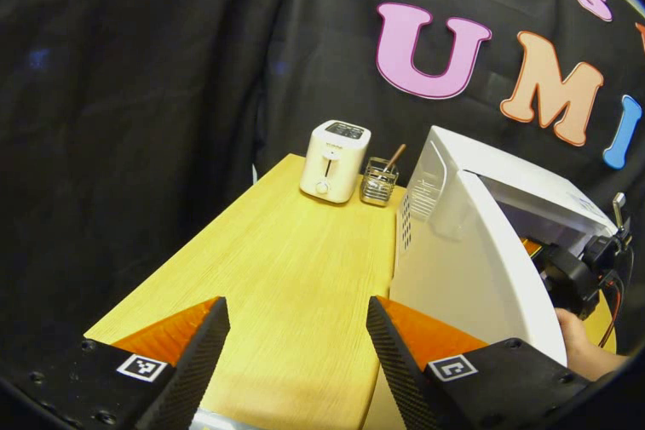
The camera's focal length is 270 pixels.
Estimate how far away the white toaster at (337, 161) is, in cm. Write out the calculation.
True size ≈ 12.5 cm
Opposite edges: (307, 153), (361, 168)
Size in pixels = √((361 - 307)² + (168 - 153)²) = 56 px
Depth = focal length · true size / size in pixels = 270 · 12.5 / 56 = 60.3 cm
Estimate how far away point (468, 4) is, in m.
0.49
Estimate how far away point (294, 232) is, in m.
0.50
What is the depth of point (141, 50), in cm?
40.4
